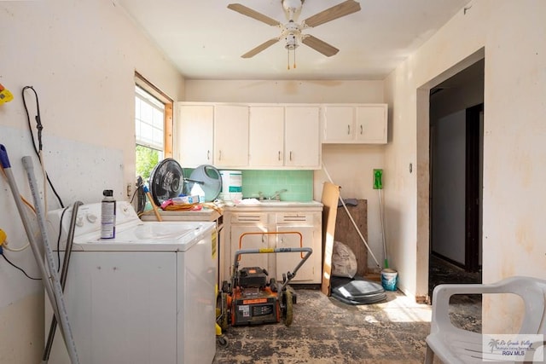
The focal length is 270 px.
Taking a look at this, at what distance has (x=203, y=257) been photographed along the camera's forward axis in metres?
1.53

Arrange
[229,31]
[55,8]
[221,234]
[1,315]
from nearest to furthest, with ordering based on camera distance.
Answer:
[1,315] → [55,8] → [229,31] → [221,234]

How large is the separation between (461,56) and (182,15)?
2173 mm

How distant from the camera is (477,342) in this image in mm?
1292

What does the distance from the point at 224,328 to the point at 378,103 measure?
3.06 m

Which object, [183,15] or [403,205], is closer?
[183,15]

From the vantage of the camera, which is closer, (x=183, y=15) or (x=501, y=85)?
(x=501, y=85)

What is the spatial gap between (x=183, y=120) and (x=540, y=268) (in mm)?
3320

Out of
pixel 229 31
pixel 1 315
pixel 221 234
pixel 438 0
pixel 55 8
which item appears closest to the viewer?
pixel 1 315

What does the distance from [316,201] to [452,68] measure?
1953 mm

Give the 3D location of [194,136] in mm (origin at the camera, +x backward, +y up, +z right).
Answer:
(-3287, 548, -956)

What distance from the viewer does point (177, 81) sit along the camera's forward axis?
3.28m

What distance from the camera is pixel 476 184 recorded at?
355 cm

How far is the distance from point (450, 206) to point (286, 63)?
312cm

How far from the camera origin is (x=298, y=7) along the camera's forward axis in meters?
1.87

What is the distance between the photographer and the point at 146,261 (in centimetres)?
121

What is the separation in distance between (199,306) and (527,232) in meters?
1.81

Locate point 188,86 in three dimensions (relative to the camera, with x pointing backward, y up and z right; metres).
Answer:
(-3.57, 1.26, -1.10)

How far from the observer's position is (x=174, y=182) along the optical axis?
101 inches

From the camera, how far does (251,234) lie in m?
2.98

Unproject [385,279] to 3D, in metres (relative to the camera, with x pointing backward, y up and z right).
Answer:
(-3.06, -1.10, 1.26)

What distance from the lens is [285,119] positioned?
3279 millimetres

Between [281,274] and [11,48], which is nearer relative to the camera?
[11,48]
